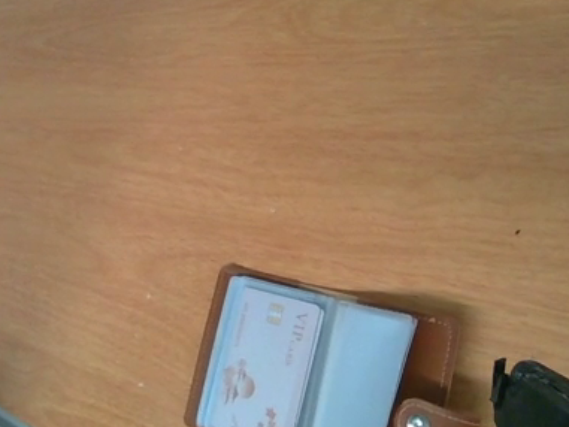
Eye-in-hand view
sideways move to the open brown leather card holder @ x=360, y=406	0.068 m to the right.
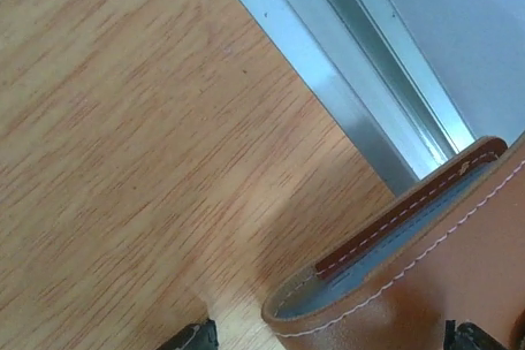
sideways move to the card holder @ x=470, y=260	0.030 m to the right.
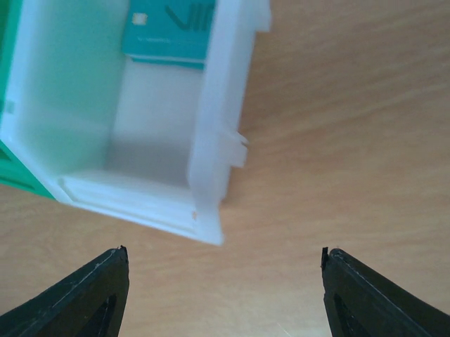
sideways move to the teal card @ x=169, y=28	0.041 m to the left.
